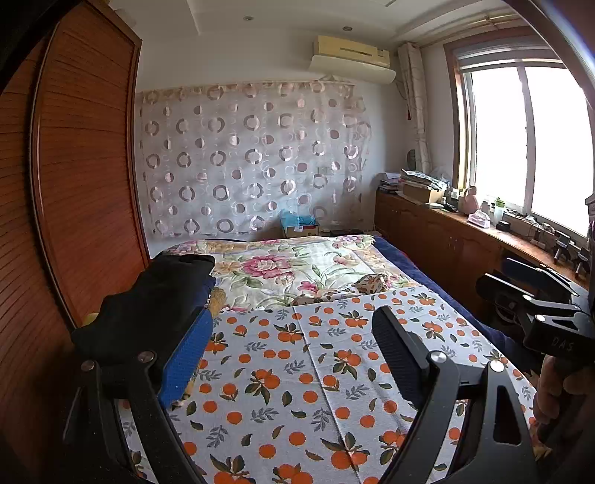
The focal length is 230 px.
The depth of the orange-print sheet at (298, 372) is thirty centimetres.
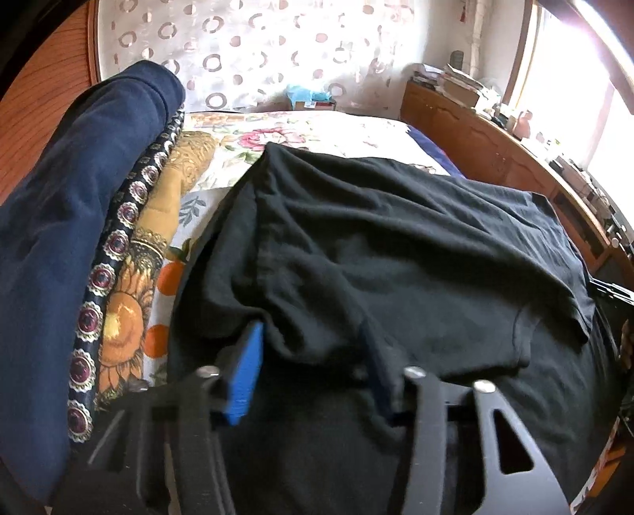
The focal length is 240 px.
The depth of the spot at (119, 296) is eight centimetres.
